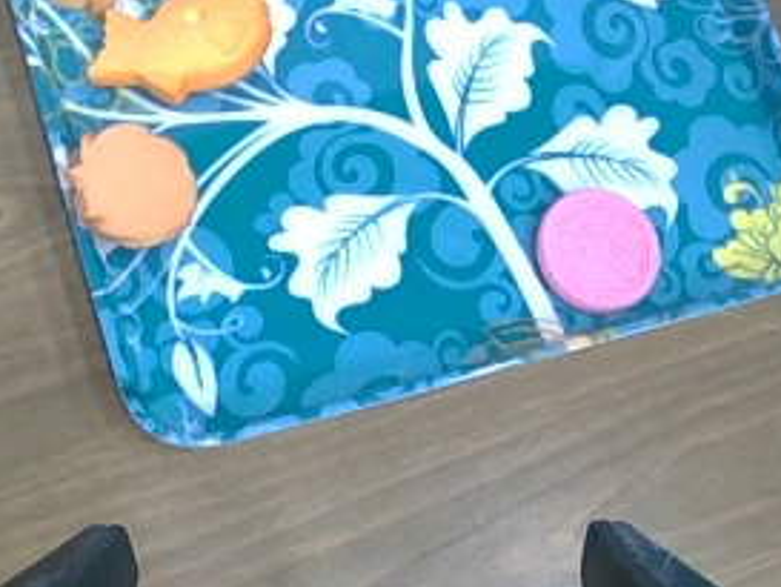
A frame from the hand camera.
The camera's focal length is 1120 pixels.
If the pink cookie were knocked straight sideways toward the closer of the photo's left and right edges, which edge would it head for, right or left? Answer in JSON.
Answer: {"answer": "right"}
To push the pink cookie off the farther of the photo's left and right edges, which side of it do I poke, left or right? Answer in JSON.
Answer: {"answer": "right"}
